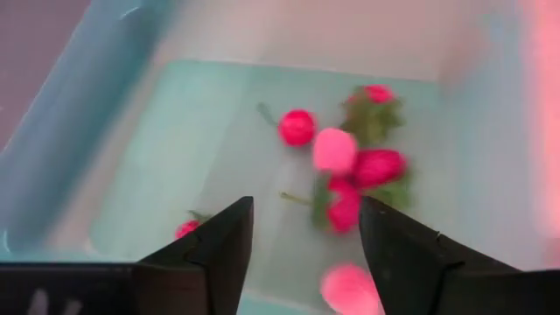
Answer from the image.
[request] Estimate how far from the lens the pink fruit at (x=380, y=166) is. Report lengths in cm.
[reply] About 15.7 cm
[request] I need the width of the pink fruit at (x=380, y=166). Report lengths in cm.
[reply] About 2.8 cm
